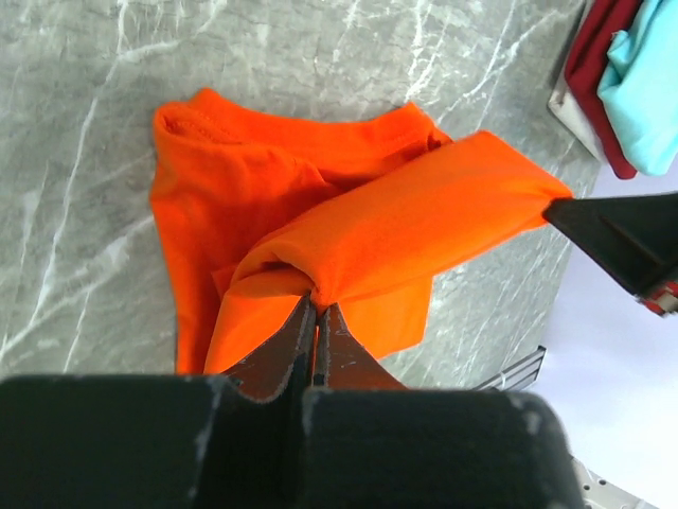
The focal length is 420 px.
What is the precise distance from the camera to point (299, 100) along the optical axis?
0.255m

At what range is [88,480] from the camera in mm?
29

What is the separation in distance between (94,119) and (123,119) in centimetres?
1.2

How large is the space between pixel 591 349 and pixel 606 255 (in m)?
0.562

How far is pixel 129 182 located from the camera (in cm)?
20.7

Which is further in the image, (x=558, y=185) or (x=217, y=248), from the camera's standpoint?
(x=558, y=185)

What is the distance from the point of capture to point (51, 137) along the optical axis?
7.07 inches

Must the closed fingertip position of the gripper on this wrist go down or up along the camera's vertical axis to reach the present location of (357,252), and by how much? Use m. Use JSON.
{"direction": "up", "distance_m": 0.020}

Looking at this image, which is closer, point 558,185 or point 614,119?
point 558,185

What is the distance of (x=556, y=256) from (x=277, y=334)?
0.669 m

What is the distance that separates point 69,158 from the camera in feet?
0.612

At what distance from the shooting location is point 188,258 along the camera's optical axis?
232 mm

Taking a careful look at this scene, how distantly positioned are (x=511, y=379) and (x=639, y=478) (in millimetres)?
265

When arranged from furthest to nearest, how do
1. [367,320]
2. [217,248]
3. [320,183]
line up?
[367,320] → [320,183] → [217,248]

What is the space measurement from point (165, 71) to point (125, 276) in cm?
10.7

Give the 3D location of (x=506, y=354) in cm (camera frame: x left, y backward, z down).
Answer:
(-27.2, -66.3, 15.7)

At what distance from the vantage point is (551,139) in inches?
19.90

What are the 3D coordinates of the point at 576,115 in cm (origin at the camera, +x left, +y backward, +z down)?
(-28.2, -48.4, -16.8)

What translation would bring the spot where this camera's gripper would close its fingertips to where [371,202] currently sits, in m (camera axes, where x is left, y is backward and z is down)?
(-0.023, -0.066, -0.046)

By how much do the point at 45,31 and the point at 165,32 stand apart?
49mm

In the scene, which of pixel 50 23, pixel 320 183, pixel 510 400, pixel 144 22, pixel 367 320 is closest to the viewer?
pixel 510 400

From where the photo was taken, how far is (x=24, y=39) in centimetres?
16.4

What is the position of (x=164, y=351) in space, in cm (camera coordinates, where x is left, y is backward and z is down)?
(10.6, -25.3, 5.8)

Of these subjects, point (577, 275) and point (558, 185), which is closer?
point (558, 185)

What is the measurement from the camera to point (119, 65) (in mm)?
187

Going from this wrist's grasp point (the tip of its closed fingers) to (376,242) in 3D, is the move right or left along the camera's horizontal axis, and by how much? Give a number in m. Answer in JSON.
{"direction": "right", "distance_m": 0.024}

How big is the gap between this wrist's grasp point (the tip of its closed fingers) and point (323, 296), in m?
0.008
